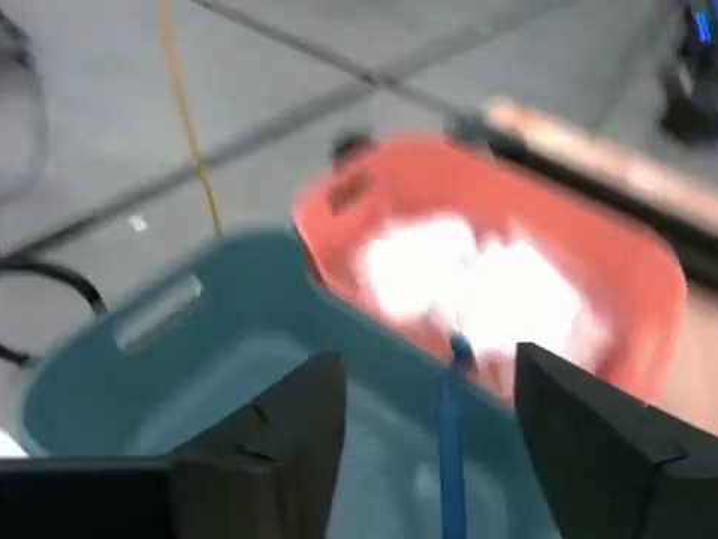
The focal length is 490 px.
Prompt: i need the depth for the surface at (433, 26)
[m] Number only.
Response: 3.11

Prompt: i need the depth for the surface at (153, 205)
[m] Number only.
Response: 1.62

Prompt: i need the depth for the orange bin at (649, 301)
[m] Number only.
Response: 0.26

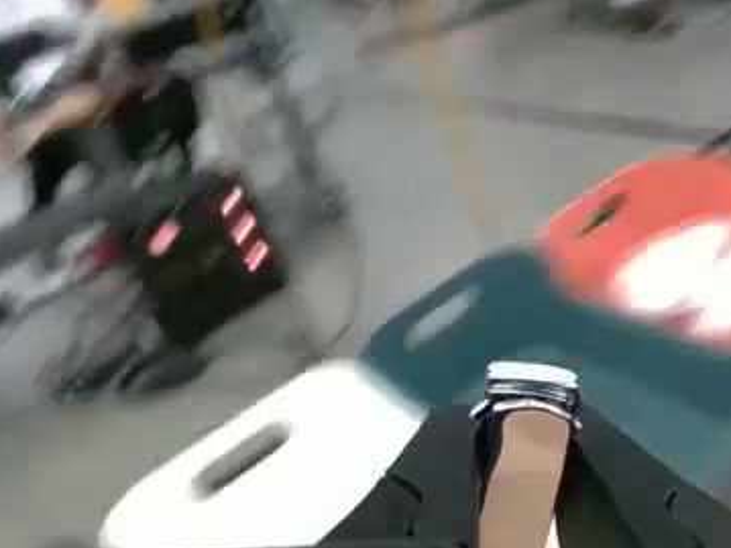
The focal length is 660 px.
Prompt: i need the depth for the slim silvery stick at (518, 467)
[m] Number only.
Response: 0.09

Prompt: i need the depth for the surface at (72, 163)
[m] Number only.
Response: 2.47

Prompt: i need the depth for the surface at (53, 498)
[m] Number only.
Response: 1.96

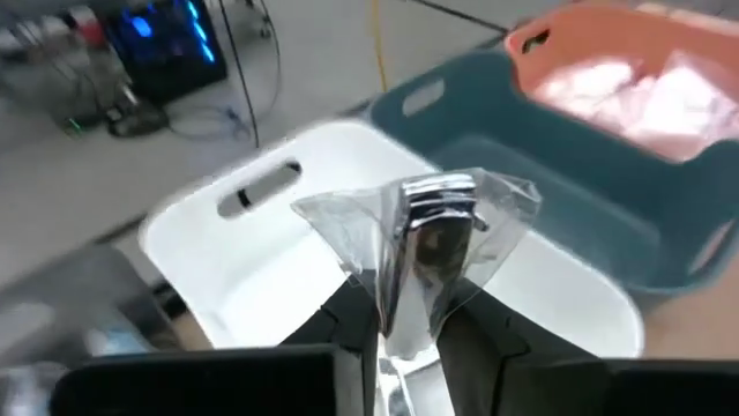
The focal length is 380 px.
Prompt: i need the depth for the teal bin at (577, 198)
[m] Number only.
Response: 0.28

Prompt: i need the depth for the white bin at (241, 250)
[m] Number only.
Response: 0.24

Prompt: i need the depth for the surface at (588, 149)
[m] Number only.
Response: 0.27

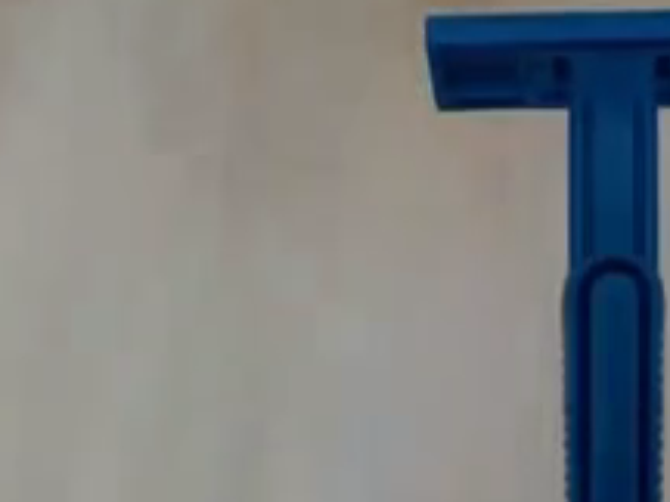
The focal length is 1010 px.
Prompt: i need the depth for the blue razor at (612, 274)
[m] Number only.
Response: 0.09

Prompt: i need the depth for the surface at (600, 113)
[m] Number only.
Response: 0.09

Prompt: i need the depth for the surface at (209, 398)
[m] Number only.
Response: 0.17

